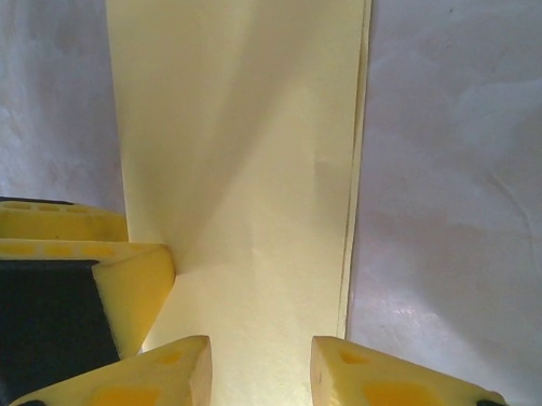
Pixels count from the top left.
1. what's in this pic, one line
A wrist or gripper camera view looking down at a yellow sheet-like item on a pale greyish surface, with yellow gripper tips in frame.
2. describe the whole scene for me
Flat yellow paper-like material, apparently layered or folded, lies on a greyish surface with soft shadows across it. Two yellow gripper fingers come in from the bottom edge, and a yellow and black object sits at the left.
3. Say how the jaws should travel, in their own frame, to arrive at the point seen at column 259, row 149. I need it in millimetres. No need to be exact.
left: 0mm; up: 30mm; forward: 51mm
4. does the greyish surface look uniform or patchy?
It's patchy, with faint lighter marks and some shine.
